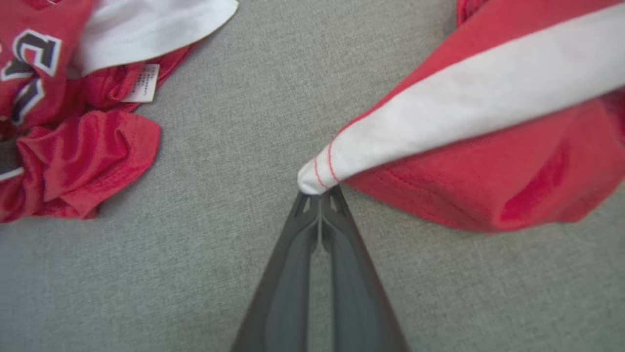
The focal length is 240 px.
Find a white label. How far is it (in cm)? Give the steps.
Pixel: (144, 88)
Edge pixels: (136, 101), (159, 65)
Apparent span = √((159 − 136)² + (101 − 65)²) = 43 px
Physical span ≈ 2.7 cm
Depth = focal length × physical span / apparent span = 240 × 2.7 / 43 = 15.1 cm
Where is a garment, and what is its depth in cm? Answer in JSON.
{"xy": [517, 78], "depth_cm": 6.9}
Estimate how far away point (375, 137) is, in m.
0.080
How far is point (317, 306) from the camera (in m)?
0.107
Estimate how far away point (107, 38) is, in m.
0.126
